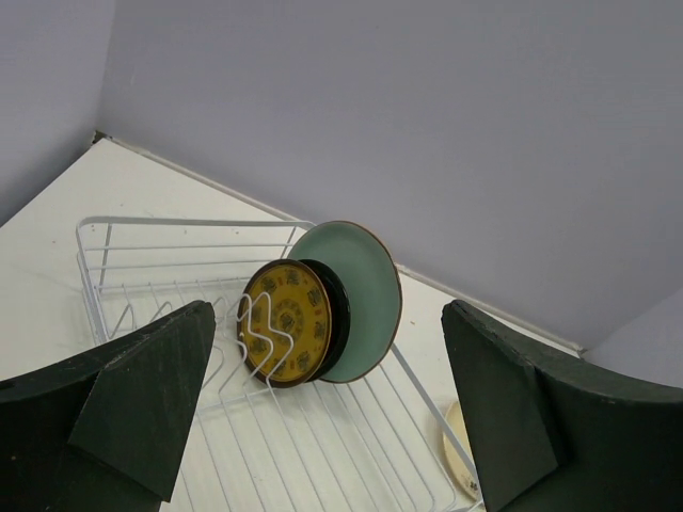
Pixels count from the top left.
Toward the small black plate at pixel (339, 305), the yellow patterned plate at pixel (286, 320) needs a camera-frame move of 2.5 inches right, 0.8 inches up and 0.6 inches back.
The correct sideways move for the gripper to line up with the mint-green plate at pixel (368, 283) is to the right.
